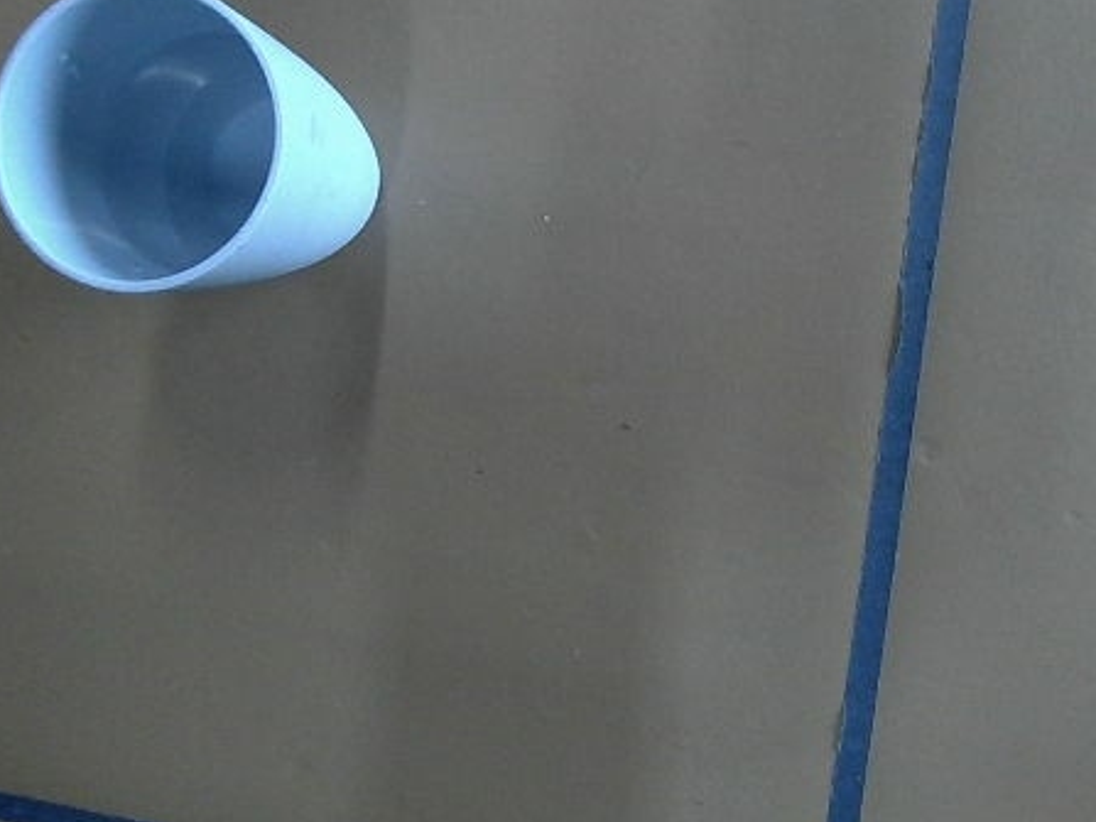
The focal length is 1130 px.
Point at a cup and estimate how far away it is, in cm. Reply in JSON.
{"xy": [172, 153], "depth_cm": 35.6}
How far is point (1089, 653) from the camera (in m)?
0.36
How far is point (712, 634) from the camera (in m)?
0.37
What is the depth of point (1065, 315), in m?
0.36
